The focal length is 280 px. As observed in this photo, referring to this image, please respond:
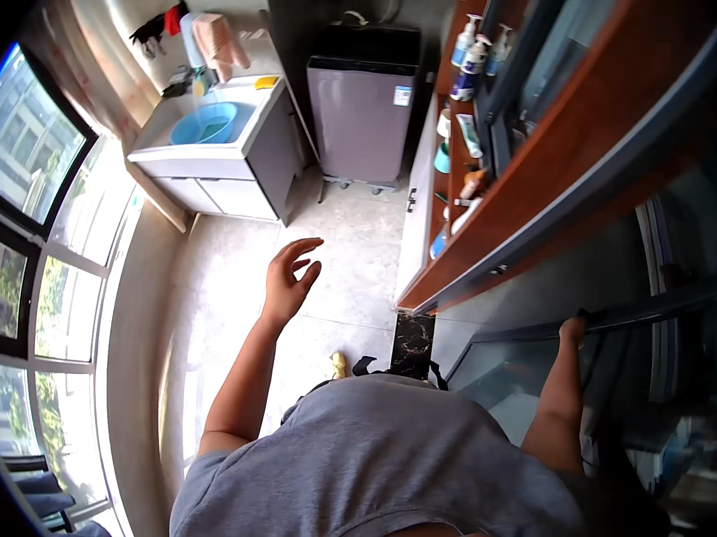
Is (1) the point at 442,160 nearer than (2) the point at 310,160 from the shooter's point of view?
Yes

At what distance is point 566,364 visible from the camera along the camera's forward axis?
0.416 m

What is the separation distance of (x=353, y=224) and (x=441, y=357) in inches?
36.93

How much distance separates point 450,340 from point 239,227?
4.756 ft

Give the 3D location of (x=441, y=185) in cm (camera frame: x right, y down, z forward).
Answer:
(27.4, -27.7, 85.9)

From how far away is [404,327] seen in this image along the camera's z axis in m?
1.498

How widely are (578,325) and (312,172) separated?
175.6 centimetres

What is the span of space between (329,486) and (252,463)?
2.96 inches

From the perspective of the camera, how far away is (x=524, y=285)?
1.426 meters

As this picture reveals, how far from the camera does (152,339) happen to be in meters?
1.279

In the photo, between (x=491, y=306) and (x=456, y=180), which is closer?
(x=456, y=180)

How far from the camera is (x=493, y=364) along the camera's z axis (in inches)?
55.61

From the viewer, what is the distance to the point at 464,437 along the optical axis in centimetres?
23.5

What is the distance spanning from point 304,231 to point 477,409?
4.949 feet

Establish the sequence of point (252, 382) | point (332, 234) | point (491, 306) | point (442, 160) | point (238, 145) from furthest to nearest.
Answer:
point (332, 234), point (491, 306), point (238, 145), point (442, 160), point (252, 382)

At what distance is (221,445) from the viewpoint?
0.304 m

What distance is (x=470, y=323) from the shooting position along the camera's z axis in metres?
1.446

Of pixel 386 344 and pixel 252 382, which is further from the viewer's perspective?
pixel 386 344

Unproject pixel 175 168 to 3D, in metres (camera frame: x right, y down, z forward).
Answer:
(-0.944, -0.502, 1.111)

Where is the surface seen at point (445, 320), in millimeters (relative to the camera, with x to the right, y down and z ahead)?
(488, 297, 1481)

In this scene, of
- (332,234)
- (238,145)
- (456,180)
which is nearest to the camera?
(456,180)

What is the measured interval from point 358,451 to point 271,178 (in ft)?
4.234

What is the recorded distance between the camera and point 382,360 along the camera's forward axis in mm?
1396
